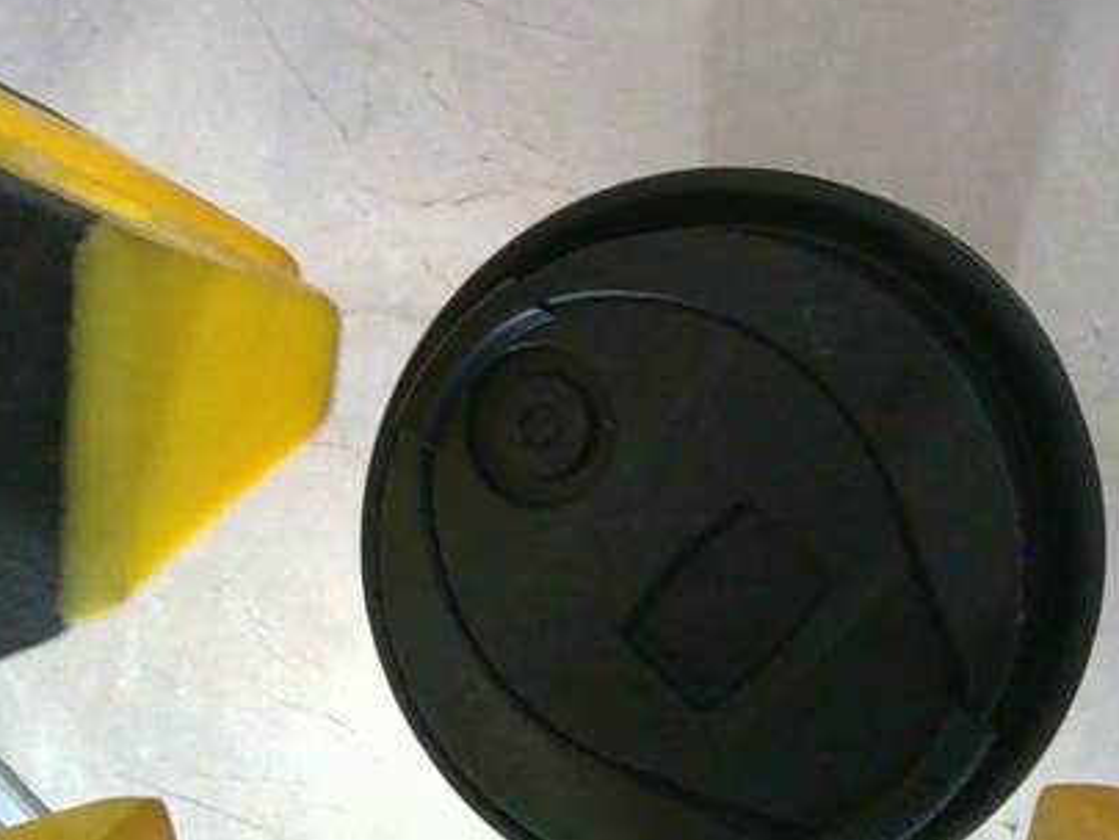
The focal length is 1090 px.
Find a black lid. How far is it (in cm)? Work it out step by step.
Pixel: (733, 567)
Opposite edges: (366, 540), (1101, 540)
Size in pixels = 1101 - 366 = 735 px
Real size ~ 8.1 cm
Depth = focal length * real size / size in pixels = 1090 * 8.1 / 735 = 12.0 cm
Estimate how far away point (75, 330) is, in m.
0.085
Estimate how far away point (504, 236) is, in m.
0.256
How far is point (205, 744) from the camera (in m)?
0.300
